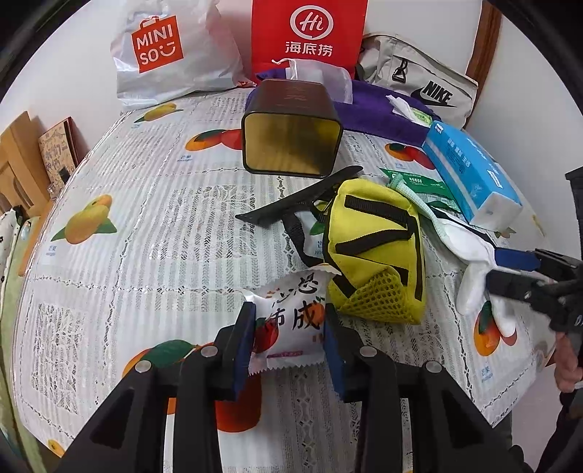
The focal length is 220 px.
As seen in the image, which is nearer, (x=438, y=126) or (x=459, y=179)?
(x=459, y=179)

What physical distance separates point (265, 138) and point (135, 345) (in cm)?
17.7

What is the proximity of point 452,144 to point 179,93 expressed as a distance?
0.440m

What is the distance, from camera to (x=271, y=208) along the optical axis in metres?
0.165

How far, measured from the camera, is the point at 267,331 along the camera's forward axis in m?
0.103

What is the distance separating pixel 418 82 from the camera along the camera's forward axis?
0.323m

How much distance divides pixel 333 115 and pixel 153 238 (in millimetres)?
169

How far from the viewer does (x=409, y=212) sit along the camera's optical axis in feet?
0.501

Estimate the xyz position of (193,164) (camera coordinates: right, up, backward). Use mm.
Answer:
(-95, 89, -197)

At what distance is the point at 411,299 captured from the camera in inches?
4.59

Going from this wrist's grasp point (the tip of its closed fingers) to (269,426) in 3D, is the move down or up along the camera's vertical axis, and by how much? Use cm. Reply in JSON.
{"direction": "down", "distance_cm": 5.6}

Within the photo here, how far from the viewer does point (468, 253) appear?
0.468ft

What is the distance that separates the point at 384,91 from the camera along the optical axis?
0.357 metres

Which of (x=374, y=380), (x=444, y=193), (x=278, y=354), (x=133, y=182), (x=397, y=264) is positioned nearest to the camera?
(x=374, y=380)

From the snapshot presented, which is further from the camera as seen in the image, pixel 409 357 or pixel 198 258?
pixel 198 258

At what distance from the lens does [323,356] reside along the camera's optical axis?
0.107 meters

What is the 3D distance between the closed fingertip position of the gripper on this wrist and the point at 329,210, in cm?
7.4

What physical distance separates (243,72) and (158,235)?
16.29 inches

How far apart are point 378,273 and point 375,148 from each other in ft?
0.665

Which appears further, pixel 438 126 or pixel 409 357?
pixel 438 126

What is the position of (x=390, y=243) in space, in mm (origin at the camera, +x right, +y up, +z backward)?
(69, 6, -139)

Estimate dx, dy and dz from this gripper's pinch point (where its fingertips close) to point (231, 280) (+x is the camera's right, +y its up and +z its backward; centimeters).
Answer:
(-3.5, 1.8, -0.5)

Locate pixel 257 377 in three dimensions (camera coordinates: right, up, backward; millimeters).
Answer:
(-16, -67, -106)

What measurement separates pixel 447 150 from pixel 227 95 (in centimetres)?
36.1

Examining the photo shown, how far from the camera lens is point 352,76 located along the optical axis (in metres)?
0.369

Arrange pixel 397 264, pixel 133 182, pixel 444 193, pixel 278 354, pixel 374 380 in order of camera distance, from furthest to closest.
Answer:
pixel 444 193
pixel 133 182
pixel 397 264
pixel 278 354
pixel 374 380

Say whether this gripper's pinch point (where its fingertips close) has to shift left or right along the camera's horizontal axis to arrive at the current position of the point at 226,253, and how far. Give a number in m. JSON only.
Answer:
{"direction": "left", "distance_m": 0.041}
